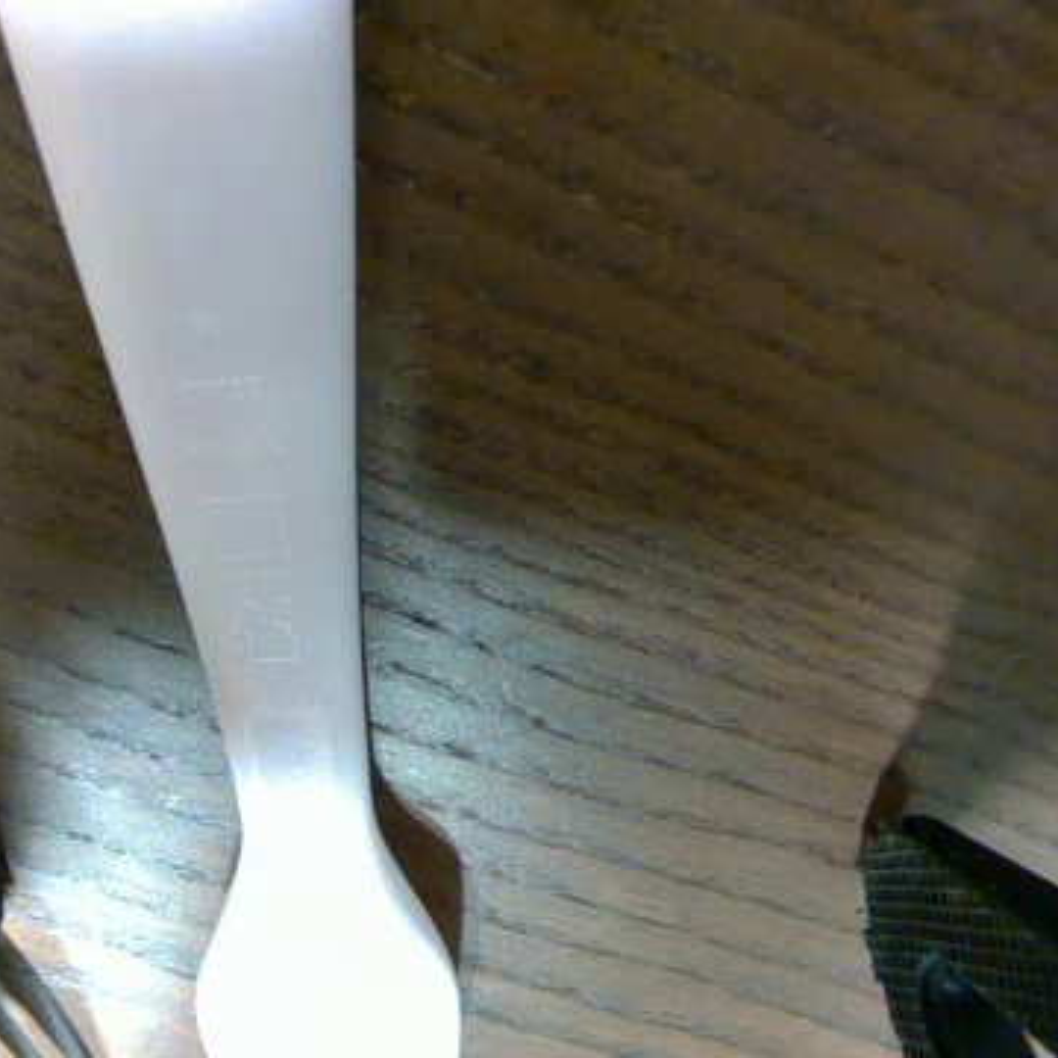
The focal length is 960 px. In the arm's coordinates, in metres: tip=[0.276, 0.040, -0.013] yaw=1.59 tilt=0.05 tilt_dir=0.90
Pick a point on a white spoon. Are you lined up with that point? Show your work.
White spoon: pixel (183, 92)
Spot straight below the gripper: (407, 868)
Error right in the image: about -0.014 m
Error up in the image: about 0.070 m
Image right, in the arm's axes = (cos(yaw), sin(yaw)) = (cos(1.59), sin(1.59)) = (-0.019, 1.000)
Image up, in the arm's axes = (-sin(yaw), cos(yaw)) = (-1.000, -0.019)
Move = error right * image right + error up * image up = -0.014 * (-0.019, 1.000) + 0.070 * (-1.000, -0.019) = (-0.070, -0.015) m
Target = tip + move = (0.276, 0.040) + (-0.070, -0.015) = (0.206, 0.025) m
Length of the move = sqrt((-0.070)^2 + (-0.015)^2) = 0.072 m
Lined up (within 0.02 m)? 0.072 >= 0.02, so no
